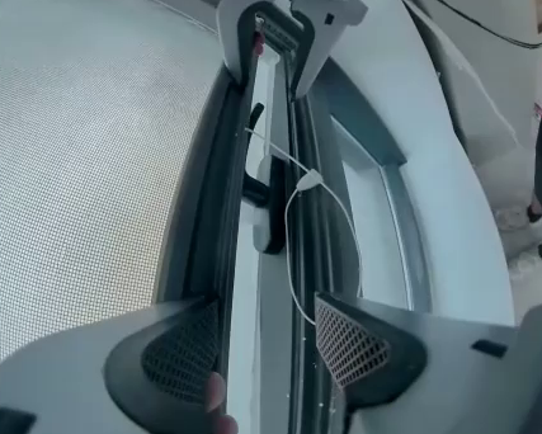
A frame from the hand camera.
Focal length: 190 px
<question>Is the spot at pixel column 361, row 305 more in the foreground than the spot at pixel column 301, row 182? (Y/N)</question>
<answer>Y</answer>
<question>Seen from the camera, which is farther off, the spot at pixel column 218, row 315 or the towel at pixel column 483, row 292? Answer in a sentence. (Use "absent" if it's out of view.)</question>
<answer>absent</answer>
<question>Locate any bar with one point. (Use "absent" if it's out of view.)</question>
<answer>column 278, row 217</answer>
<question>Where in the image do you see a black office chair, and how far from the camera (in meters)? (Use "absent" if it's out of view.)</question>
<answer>absent</answer>
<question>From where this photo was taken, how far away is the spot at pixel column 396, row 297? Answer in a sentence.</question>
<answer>The camera is 0.550m from the spot at pixel column 396, row 297.</answer>
